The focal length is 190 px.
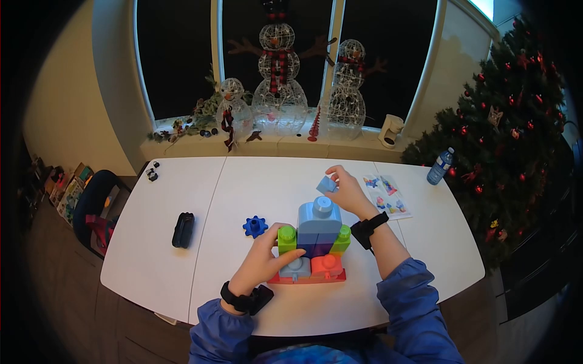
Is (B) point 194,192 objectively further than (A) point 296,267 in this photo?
Yes

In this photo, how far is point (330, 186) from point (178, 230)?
43.7 centimetres

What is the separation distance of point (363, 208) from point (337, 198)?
6.4cm

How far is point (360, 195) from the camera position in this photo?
389 mm

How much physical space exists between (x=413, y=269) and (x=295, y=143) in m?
1.253

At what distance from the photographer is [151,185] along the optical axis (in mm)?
522

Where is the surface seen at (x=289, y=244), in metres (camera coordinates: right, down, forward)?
(-0.019, 0.099, 0.302)

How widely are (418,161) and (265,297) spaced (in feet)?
3.850

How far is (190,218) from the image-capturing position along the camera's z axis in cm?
47.0

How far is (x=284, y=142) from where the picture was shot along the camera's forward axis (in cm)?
139.5

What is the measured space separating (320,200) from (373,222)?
0.173 m

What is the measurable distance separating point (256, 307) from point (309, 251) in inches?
6.25

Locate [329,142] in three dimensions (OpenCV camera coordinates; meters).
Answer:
(0.226, -0.335, 1.411)

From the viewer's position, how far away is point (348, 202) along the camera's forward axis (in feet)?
1.265

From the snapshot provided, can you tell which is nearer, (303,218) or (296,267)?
(303,218)

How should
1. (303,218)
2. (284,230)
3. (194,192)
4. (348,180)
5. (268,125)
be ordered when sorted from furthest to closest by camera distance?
(268,125), (194,192), (348,180), (284,230), (303,218)

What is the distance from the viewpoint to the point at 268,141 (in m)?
1.372

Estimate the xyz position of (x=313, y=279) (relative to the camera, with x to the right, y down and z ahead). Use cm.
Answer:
(2.9, 20.3, 36.7)

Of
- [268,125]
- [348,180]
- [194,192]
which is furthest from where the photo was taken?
[268,125]

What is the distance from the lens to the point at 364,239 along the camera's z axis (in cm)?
38.3

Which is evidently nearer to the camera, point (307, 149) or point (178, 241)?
point (178, 241)

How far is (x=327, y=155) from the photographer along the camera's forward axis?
1.440m

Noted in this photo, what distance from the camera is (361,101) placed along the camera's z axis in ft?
4.178
